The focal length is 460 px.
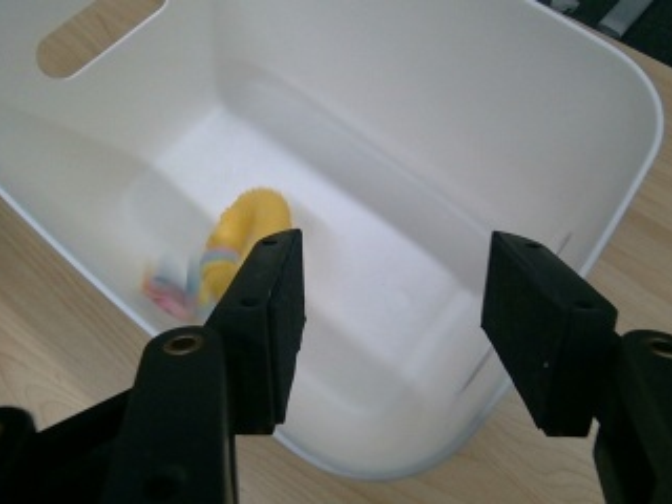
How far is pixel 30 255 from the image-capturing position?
30.9cm

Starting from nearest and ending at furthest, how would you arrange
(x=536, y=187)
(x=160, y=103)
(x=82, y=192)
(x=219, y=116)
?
(x=536, y=187) → (x=82, y=192) → (x=160, y=103) → (x=219, y=116)

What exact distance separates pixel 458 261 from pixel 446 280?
1.5 cm

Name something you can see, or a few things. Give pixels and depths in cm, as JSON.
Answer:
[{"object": "yellow toy", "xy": [240, 236], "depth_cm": 29.5}]

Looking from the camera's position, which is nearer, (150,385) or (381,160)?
(150,385)

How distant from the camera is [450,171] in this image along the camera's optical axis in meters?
0.29

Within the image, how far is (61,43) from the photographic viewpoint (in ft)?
1.23

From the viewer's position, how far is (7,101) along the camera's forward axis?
0.23m

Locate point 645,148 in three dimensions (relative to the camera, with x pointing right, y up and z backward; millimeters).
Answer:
(107, 36, -152)

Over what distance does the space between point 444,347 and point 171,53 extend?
24.8cm

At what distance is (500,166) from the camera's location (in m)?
0.25

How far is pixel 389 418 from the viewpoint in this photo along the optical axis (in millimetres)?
259

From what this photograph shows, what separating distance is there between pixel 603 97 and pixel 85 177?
0.914ft

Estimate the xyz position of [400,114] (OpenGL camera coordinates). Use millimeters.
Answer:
(41, 87, -287)

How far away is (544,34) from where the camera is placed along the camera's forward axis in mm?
181

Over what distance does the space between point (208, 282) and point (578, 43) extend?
0.758 feet

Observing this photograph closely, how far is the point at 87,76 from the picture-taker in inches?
10.06

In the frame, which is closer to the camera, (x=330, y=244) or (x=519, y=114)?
(x=519, y=114)
